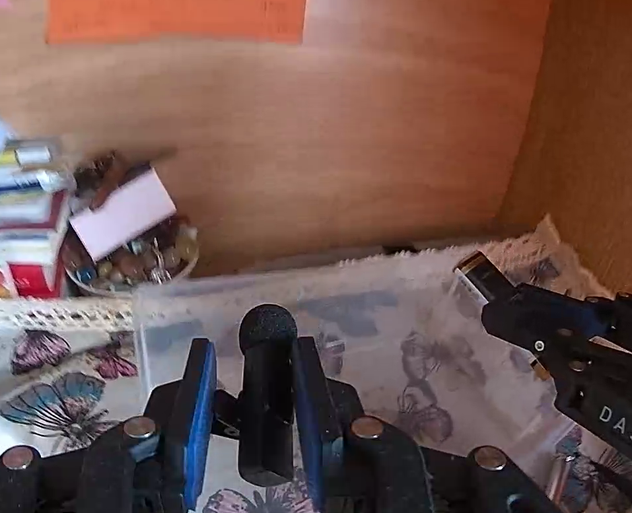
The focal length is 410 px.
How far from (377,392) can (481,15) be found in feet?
1.247

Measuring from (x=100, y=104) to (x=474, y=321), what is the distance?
0.373 meters

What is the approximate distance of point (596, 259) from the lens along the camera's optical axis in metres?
0.383

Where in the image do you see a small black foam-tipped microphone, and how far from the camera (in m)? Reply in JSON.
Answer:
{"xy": [267, 390], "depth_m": 0.112}

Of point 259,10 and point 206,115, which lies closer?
point 259,10

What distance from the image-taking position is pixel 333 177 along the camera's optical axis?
1.314 feet

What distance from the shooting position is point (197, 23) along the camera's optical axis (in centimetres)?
26.8

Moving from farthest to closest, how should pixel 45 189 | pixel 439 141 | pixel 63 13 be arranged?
pixel 439 141
pixel 63 13
pixel 45 189

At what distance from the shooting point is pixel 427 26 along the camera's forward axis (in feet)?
1.116

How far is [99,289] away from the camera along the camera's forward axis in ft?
0.828

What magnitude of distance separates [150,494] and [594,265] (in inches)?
18.90

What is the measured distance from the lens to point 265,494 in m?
0.197

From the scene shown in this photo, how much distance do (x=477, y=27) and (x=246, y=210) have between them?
12.38 inches

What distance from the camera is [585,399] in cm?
11.5

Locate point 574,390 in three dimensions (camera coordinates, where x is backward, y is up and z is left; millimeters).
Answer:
(-117, -47, -94)

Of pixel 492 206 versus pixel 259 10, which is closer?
pixel 259 10

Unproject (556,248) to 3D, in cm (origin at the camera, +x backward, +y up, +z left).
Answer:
(-42.3, 0.8, -28.8)

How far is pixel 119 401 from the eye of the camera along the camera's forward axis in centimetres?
22.3
